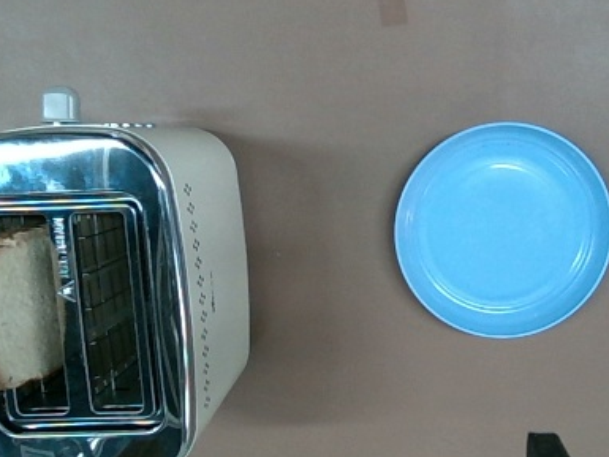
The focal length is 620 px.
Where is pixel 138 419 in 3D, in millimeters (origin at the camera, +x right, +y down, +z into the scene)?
(-114, 133, 447)

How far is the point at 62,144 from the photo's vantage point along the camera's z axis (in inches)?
16.30

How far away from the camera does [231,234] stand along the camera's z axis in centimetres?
53.9

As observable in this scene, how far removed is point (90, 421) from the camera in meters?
0.450

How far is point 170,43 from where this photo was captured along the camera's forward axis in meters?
0.579

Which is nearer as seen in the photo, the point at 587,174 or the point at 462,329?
the point at 587,174

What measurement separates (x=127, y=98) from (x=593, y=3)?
0.437 metres

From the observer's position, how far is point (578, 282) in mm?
543

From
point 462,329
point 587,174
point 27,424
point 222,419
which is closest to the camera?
point 27,424

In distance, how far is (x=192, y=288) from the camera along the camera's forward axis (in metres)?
0.439

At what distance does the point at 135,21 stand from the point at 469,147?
326 mm

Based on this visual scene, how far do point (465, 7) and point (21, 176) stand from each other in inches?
15.06

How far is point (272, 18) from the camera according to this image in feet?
1.841

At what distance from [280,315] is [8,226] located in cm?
25.7

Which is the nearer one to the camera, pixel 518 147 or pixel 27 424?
pixel 27 424

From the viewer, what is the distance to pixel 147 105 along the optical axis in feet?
1.940

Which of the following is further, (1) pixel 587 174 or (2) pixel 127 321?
(1) pixel 587 174

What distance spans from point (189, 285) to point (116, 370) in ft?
0.290

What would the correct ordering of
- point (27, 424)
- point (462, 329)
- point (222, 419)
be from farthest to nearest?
point (222, 419) > point (462, 329) > point (27, 424)

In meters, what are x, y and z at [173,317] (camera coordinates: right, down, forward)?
(-0.086, 0.059, 0.428)

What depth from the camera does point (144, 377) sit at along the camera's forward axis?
440 mm

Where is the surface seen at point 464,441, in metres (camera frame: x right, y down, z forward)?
(0.160, 0.214, 0.600)

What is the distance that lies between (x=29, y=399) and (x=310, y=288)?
250mm
